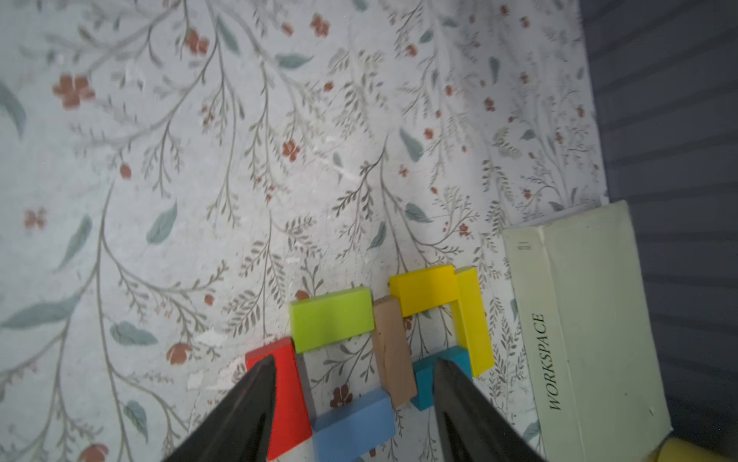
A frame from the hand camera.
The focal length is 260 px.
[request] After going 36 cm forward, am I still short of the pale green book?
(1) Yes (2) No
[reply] (2) No
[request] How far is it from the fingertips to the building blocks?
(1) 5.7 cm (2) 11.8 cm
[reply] (2) 11.8 cm
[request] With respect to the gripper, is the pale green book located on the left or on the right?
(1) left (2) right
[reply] (2) right
